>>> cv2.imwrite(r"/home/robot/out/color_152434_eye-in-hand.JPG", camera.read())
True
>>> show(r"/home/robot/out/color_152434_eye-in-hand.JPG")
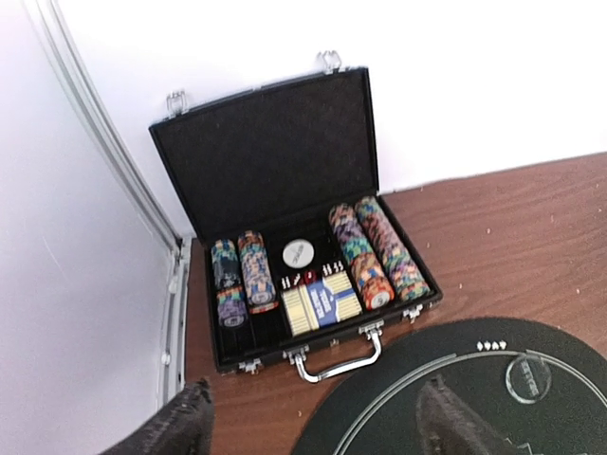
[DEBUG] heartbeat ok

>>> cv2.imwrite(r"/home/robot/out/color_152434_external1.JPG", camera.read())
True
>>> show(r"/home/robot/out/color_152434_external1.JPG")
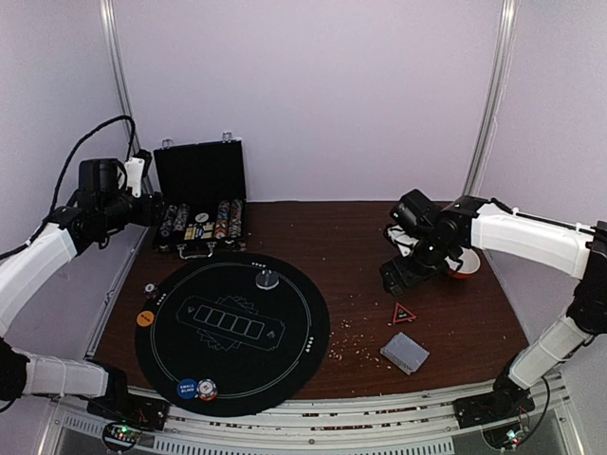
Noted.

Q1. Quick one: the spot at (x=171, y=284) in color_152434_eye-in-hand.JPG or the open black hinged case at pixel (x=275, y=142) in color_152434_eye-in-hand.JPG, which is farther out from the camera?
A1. the spot at (x=171, y=284) in color_152434_eye-in-hand.JPG

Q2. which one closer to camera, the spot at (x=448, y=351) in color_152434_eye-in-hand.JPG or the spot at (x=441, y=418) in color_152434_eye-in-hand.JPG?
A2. the spot at (x=441, y=418) in color_152434_eye-in-hand.JPG

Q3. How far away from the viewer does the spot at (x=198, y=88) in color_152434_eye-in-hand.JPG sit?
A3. 38.2 centimetres

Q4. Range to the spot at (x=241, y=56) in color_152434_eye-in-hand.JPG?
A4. 36.4 centimetres

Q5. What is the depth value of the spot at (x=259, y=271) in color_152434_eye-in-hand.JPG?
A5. 42.8 centimetres

